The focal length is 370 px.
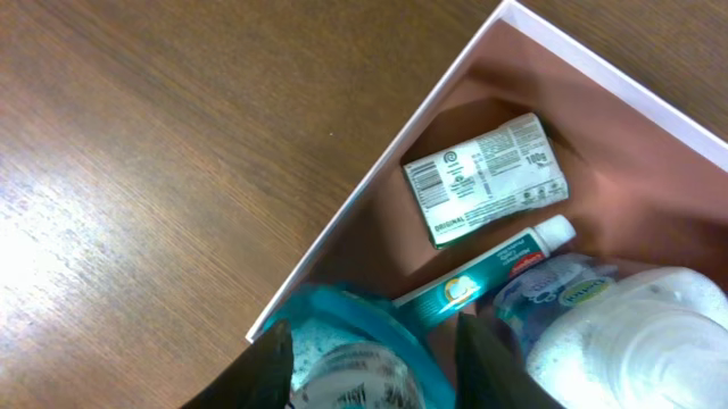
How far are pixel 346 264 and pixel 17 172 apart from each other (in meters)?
0.259

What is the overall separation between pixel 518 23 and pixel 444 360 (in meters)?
0.202

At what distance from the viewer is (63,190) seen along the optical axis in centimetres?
27.3

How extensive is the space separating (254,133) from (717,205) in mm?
273

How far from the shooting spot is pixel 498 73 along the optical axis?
0.709ft

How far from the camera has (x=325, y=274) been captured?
25.2 cm

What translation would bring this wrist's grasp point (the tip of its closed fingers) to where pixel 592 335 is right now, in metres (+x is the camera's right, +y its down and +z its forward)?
(0.087, 0.015, 0.042)

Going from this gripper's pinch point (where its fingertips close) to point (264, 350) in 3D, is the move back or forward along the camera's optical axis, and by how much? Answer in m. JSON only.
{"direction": "back", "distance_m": 0.020}

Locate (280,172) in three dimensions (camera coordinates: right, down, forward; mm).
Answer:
(-57, -22, 260)

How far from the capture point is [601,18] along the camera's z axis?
0.814ft

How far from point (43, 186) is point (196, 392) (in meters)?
0.191

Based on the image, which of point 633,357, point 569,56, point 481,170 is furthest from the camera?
point 481,170

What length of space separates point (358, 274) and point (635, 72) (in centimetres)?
23.1

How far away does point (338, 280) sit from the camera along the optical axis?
9.88 inches

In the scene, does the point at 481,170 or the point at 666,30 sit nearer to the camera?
the point at 481,170

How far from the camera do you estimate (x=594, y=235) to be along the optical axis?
23.8cm

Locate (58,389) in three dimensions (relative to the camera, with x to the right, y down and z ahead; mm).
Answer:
(-219, 135, 265)

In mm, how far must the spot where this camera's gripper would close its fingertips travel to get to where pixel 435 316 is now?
136

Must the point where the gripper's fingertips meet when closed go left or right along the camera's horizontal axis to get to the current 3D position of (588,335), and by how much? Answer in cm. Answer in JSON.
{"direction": "right", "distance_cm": 8.6}

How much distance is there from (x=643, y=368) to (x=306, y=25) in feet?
0.876

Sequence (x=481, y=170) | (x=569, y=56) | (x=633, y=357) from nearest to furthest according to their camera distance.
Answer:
1. (x=633, y=357)
2. (x=569, y=56)
3. (x=481, y=170)

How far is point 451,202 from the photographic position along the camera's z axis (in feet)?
0.711

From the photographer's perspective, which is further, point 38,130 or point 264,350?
point 38,130

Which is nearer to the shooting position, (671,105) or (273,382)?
(273,382)

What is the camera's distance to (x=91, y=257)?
268 mm

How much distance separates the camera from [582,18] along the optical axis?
0.249m

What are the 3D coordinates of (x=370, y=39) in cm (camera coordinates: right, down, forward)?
(0.7, -11.6, 26.0)
